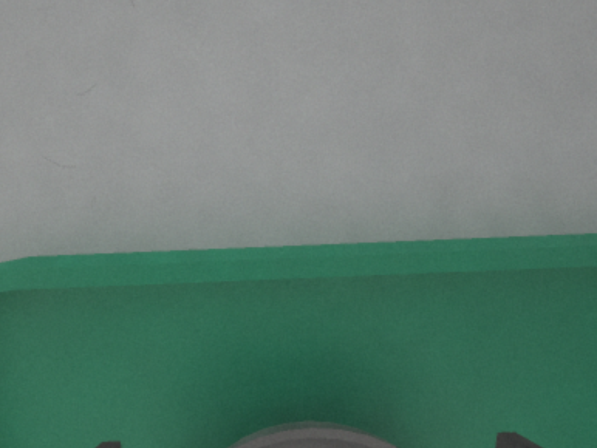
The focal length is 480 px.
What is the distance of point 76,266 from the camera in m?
0.127

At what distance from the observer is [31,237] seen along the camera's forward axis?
0.139 meters

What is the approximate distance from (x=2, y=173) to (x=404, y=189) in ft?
0.391

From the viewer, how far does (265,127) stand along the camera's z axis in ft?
0.465

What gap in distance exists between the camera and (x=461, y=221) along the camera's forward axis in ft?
0.502

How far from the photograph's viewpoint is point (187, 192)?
14.2 centimetres

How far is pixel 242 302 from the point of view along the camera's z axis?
5.78 inches

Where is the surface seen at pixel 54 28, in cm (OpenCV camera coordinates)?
(-6.7, -5.3, 13.1)

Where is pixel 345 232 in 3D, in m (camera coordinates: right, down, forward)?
(0.014, 0.003, 0.150)

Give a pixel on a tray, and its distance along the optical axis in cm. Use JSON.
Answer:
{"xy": [334, 359], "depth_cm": 15.3}

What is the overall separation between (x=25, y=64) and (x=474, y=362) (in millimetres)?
162

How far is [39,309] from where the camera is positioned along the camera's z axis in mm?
140

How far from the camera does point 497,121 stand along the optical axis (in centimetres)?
14.9
